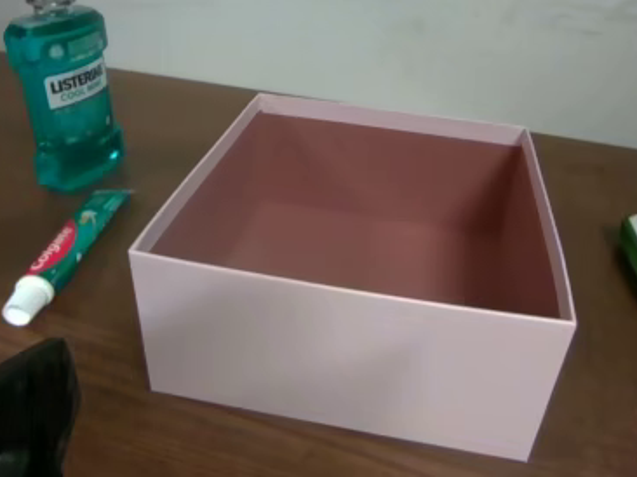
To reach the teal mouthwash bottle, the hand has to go left.
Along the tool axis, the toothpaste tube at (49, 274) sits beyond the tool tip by 21cm.
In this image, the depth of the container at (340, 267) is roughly 39cm.
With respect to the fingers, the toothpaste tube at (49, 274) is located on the left.
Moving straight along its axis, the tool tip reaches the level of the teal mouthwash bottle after 33cm.
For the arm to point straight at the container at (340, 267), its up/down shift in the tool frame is 16cm down.
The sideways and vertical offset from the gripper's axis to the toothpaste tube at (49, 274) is 18cm left and 13cm down.
